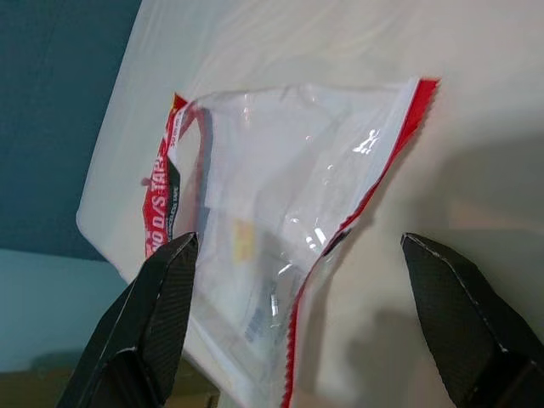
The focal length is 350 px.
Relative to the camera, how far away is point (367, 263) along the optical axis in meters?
0.106

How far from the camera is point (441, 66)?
0.096 meters

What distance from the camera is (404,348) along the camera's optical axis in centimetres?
9.2

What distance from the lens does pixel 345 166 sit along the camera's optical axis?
0.351 feet

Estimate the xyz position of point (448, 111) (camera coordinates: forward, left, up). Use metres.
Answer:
(0.093, -0.048, 0.024)

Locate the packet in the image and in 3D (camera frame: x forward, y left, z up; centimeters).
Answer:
[263, 212], at (13.0, 0.4, -0.5)

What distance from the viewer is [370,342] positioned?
0.099m

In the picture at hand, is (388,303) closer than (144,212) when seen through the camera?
Yes

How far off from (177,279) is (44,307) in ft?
3.141

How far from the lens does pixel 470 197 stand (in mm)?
88

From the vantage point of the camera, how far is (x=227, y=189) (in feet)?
0.523

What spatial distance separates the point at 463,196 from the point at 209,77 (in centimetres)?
20.2

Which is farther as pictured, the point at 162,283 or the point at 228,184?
the point at 228,184

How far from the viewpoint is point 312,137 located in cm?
11.8

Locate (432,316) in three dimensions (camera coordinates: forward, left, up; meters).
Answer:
(0.086, -0.040, -0.029)

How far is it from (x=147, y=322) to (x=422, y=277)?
0.217 feet

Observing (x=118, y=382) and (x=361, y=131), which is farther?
(x=361, y=131)

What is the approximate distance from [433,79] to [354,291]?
0.066 m
